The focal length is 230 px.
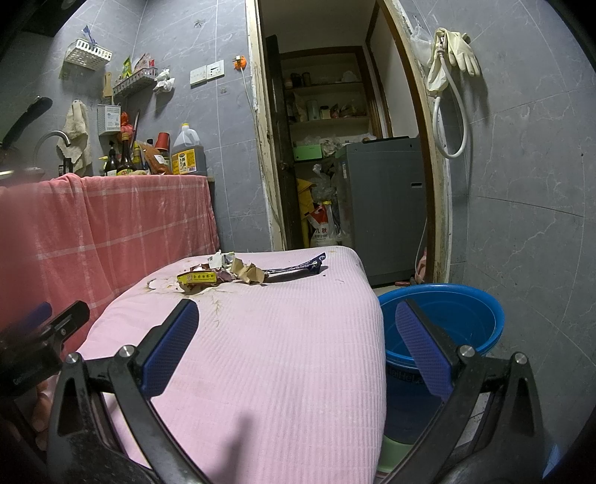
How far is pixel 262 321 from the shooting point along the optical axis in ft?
0.80

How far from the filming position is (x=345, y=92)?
1886 mm

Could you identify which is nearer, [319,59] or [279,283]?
[279,283]

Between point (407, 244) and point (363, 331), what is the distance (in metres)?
1.17

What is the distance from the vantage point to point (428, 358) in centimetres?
7.2

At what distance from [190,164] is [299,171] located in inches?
47.25

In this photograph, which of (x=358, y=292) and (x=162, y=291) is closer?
(x=358, y=292)

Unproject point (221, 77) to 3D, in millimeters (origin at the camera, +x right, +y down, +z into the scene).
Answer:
(-314, -694, 789)

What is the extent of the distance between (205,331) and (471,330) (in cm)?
47.7

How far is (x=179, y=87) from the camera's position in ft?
2.67

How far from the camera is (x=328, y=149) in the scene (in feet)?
6.33

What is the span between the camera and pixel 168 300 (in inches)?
12.08

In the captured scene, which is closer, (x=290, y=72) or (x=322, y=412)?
(x=322, y=412)

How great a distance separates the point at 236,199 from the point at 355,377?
83.2 centimetres

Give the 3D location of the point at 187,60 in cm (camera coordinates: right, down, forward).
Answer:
(-51.6, -85.6, 77.6)

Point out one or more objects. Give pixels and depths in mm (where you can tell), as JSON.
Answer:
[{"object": "grey appliance", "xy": [384, 201], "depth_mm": 1188}, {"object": "yellow-labelled box", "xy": [197, 277], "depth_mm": 338}, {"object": "blue basin", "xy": [466, 317], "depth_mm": 353}, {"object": "dark blue wrapper", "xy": [298, 266]}]

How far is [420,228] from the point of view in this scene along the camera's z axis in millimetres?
1193

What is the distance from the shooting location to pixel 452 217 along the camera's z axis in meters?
0.79
